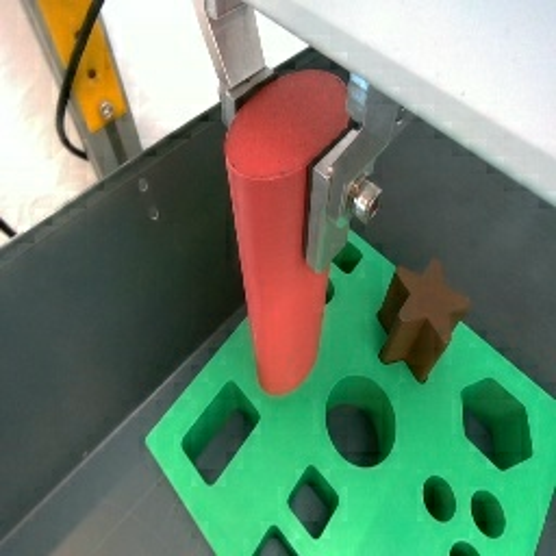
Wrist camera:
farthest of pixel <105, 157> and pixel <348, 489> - Pixel <105, 157>.
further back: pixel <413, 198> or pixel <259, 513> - Pixel <413, 198>.
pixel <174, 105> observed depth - 13 inches.
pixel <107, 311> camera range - 10 inches.
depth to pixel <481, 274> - 12 inches.
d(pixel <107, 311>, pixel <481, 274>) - 13 inches.
